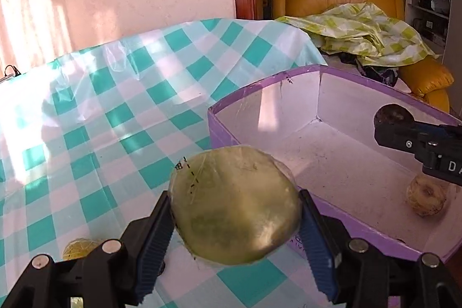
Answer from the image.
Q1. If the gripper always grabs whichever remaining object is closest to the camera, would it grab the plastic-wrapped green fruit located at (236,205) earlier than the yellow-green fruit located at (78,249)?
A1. yes

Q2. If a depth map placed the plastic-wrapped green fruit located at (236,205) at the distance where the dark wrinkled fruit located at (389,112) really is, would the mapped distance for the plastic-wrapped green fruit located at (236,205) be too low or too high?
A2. too high

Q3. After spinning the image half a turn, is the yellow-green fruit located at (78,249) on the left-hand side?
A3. no

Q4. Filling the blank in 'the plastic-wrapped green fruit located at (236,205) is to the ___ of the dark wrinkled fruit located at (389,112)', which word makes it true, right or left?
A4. left

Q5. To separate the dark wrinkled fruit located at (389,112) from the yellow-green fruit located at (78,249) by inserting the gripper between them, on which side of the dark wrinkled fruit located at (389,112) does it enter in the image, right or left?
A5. left

